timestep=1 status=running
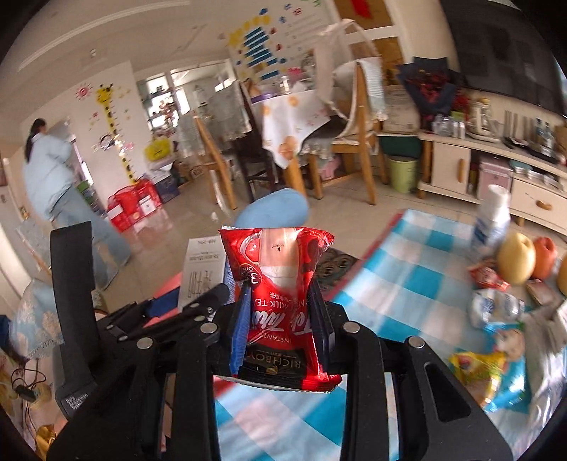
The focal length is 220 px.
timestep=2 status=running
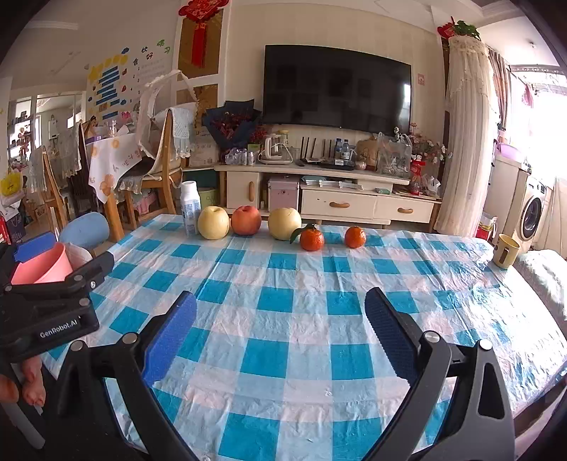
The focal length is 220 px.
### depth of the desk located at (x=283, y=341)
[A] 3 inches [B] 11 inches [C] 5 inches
B

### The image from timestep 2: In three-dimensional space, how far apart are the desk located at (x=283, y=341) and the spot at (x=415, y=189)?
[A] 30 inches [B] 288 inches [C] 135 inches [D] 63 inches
D

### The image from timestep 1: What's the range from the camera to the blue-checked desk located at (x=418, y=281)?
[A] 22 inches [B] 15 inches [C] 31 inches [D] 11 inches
D

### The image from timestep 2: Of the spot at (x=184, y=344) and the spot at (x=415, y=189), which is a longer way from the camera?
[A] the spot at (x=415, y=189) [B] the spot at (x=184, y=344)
A

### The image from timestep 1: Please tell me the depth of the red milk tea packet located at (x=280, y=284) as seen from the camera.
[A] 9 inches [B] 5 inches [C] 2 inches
B

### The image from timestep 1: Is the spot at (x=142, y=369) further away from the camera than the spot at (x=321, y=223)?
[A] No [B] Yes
A

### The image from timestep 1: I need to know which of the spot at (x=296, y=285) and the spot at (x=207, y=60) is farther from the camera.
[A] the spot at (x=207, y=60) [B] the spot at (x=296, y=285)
A

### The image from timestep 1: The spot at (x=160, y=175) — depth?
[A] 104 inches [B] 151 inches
A

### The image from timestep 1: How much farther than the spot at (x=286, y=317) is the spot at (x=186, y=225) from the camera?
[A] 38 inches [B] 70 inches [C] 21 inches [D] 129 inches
B

